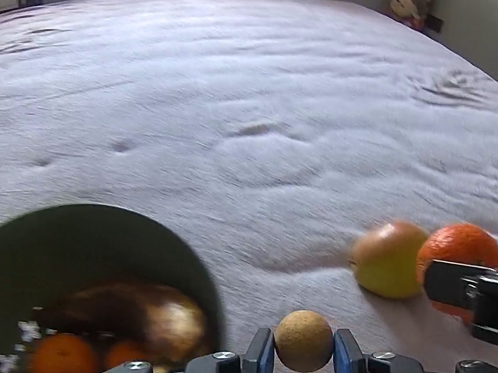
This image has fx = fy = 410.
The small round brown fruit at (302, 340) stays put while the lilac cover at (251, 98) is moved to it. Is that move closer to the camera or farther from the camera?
Closer.
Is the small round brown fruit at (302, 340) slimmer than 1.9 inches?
Yes.
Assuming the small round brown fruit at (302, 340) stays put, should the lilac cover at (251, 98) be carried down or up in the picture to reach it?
Down.
